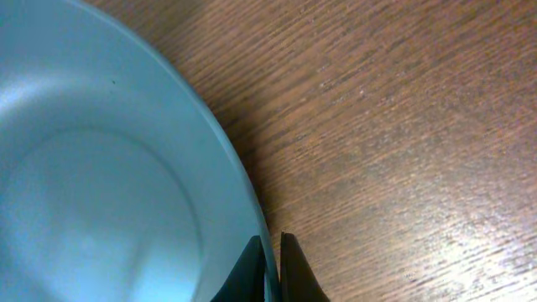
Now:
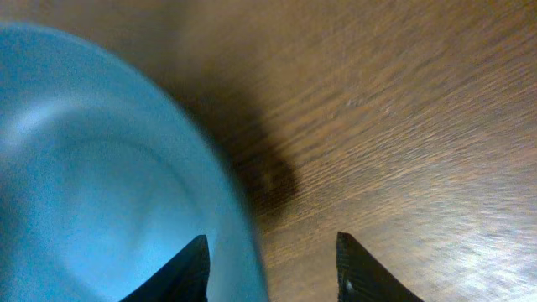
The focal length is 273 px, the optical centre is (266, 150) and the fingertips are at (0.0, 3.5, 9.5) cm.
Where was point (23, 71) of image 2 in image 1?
out of view
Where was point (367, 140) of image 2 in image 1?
[342, 124]
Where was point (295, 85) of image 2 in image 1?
[266, 65]
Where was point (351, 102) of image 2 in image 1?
[325, 83]
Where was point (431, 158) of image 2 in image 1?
[409, 142]
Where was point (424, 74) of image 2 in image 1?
[399, 52]
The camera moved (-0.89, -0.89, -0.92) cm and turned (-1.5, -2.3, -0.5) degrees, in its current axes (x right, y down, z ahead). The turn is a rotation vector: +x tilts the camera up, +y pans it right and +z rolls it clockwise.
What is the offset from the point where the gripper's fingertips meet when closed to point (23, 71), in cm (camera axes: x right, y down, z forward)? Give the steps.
In image 1: out of view, so can't triangulate
Depth by eye ≈ 14.0 cm
Right of the camera = (x - centre x) * depth / focal length = (23 - 266) * 14.0 / 273 = -12.5 cm
Down from the camera = (y - centre y) * depth / focal length = (71 - 150) * 14.0 / 273 = -4.1 cm
Offset = (right, down, depth) - fingertips = (-12.5, -4.1, 14.0) - (0.0, 3.5, 9.5) = (-12.5, -7.6, 4.5) cm
Would closing now pinch that exact spot? no
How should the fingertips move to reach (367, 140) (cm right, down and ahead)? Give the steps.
In image 1: (342, 124)
Lens distortion: small
Without the rotation = (342, 124) rotated by (1.5, 2.3, 0.5) degrees = (354, 117)
Disparity in y = 117 - 140 = -23 px
Pixels from centre = 117 - 150 = -33 px
Depth = (focal length * move down - pixels from centre * move ahead) / disparity = (273 * (-0.89) - (-33) * (-0.92)) / (-23) = (-242.97 - 30.36) / (-23) = -273.33 / (-23) = 11.9 cm
Right of the camera = (x - centre x) * depth / focal length = (367 - 266) * 11.9 / 273 = 4.4 cm
Down from the camera = (y - centre y) * depth / focal length = (140 - 150) * 11.9 / 273 = -0.4 cm
Offset = (right, down, depth) - fingertips = (4.4, -0.4, 11.9) - (0.0, 3.5, 9.5) = (4.4, -3.9, 2.4) cm
Would closing now pinch that exact spot? no
